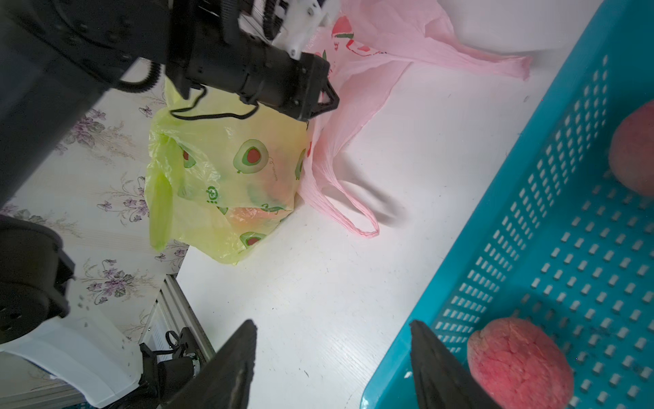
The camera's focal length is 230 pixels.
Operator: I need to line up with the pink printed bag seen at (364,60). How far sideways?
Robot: right 5.5 cm
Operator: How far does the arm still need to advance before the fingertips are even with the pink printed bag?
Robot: roughly 37.8 cm
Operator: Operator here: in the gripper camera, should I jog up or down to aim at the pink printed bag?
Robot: up
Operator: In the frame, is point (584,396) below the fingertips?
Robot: yes
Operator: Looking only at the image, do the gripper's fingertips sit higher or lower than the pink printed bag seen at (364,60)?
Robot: lower
